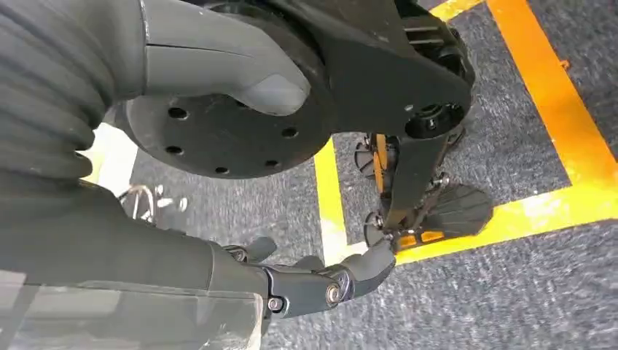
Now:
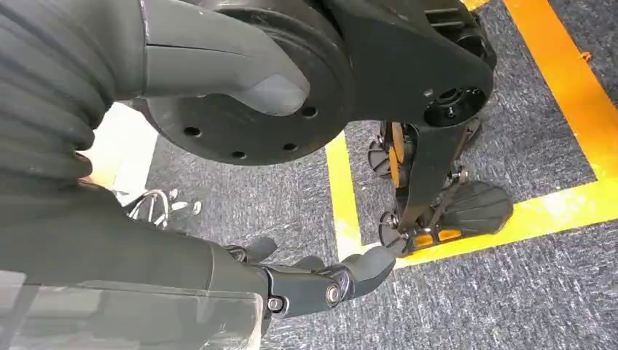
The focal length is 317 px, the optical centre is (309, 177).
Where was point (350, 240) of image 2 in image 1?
[336, 239]
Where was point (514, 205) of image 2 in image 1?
[494, 208]
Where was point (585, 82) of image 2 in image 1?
[563, 90]
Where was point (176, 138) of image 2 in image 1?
[158, 155]
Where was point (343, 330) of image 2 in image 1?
[328, 328]
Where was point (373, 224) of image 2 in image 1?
[358, 224]
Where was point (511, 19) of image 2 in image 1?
[495, 24]
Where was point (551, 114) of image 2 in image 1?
[530, 120]
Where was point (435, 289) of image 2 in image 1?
[417, 288]
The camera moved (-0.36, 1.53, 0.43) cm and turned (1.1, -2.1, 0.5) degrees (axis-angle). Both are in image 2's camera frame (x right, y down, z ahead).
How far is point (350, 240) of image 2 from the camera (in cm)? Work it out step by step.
Match in image 1: (336, 239)
Lens distortion: small
With the camera's turn undone = (336, 239) rotated by (-1.1, 2.1, -0.5) degrees = (348, 245)
Disparity in y = 245 - 240 = 5 px, too small to triangulate
Depth ≈ 78.0 cm
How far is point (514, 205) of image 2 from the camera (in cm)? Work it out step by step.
Match in image 1: (494, 208)
Lens distortion: small
With the camera's turn undone = (494, 208) rotated by (-1.1, 2.1, -0.5) degrees = (511, 213)
Disparity in y = 213 - 205 = 8 px, too small to triangulate
Depth ≈ 58.2 cm
